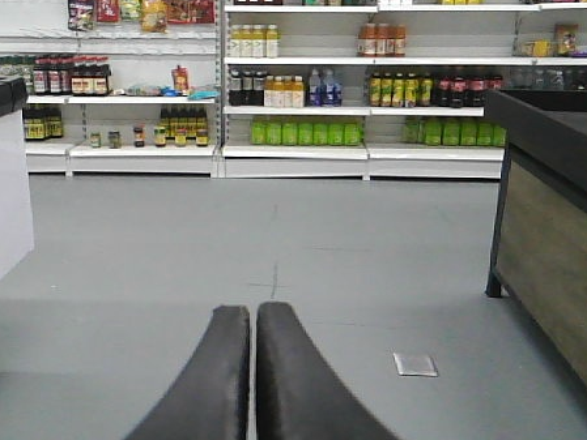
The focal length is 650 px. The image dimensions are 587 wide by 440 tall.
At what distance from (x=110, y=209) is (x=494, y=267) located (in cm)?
190.0

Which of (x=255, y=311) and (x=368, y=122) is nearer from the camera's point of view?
(x=255, y=311)

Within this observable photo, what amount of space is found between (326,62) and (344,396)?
3859 millimetres

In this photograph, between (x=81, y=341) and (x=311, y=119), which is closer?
(x=81, y=341)

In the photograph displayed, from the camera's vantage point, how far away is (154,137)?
4.032 meters

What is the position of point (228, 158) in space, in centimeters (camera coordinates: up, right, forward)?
(37.1, -39.6, 387.9)

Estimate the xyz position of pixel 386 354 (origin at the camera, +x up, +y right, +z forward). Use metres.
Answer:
(-0.409, 0.279, 2.028)

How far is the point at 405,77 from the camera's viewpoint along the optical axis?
3.924 metres

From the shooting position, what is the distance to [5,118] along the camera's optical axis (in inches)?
65.70

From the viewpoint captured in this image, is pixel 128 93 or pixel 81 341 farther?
pixel 128 93

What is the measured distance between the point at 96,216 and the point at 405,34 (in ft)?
7.087

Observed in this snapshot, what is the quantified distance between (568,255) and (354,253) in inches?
44.04

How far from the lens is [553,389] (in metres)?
1.886

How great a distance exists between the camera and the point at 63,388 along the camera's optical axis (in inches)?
70.29

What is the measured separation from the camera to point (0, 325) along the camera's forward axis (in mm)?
2106

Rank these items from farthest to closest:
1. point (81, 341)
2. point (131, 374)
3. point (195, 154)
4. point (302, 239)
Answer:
1. point (195, 154)
2. point (302, 239)
3. point (81, 341)
4. point (131, 374)

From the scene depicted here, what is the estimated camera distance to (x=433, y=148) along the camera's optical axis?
4022 millimetres

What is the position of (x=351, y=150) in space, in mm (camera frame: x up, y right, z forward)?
(423, 346, 3966)

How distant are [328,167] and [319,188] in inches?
8.61

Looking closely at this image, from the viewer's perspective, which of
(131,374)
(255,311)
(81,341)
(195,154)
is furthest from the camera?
(195,154)

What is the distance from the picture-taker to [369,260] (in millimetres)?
2731

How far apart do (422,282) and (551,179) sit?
2.594 feet

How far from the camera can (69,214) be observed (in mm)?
3191
